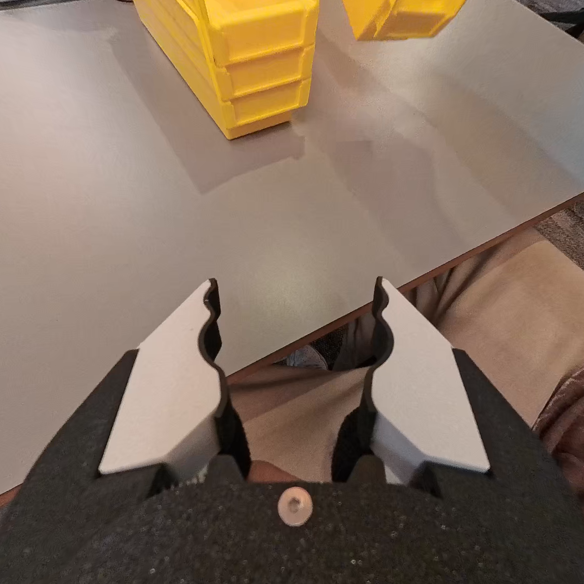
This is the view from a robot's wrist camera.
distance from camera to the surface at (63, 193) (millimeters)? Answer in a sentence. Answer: The estimated depth of the surface at (63, 193) from the camera is 277 mm.
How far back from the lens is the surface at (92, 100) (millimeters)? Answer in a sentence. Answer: The surface at (92, 100) sits 339 mm from the camera.
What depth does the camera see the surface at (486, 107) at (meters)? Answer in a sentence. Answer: Relative to the camera, the surface at (486, 107) sits at a depth of 0.377 m.
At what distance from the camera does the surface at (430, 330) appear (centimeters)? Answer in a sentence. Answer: The z-distance from the camera to the surface at (430, 330) is 9.7 cm.
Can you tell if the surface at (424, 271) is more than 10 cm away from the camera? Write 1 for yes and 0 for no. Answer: 1
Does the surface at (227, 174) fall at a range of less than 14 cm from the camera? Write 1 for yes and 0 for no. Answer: 0
